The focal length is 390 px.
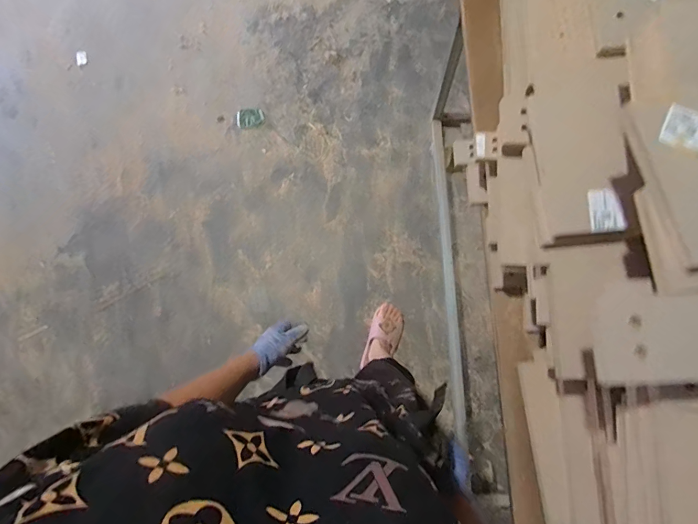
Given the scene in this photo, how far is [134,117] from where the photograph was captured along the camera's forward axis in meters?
1.410

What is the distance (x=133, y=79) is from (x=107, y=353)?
980mm

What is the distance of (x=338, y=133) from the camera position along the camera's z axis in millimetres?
1362

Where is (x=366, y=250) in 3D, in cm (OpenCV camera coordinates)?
(5.5, -3.7, 128.2)

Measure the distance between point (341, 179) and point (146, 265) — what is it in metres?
0.730

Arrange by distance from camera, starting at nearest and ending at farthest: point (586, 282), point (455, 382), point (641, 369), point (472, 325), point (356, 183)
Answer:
point (641, 369), point (586, 282), point (455, 382), point (472, 325), point (356, 183)

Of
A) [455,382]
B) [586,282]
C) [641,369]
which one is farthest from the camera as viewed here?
[455,382]

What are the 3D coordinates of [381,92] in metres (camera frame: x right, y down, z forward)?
(0.114, -0.592, 1.378)

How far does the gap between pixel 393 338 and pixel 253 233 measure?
581 millimetres

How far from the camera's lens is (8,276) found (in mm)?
1424

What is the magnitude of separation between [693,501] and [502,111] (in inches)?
20.75

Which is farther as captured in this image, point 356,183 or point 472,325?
point 356,183

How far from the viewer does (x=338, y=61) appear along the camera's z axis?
142.1 centimetres

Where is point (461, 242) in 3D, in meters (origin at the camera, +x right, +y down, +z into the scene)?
(0.358, -0.061, 1.256)

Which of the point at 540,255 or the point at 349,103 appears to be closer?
the point at 540,255

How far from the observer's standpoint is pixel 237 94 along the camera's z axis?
1.411 m

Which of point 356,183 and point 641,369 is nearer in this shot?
point 641,369

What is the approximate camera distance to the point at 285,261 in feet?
4.303

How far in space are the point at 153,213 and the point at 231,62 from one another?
0.612 meters

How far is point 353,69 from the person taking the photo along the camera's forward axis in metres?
1.408

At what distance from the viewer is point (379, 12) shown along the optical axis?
1.436 metres

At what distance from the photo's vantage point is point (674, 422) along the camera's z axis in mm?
389

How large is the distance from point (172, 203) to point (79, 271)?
40.1 cm
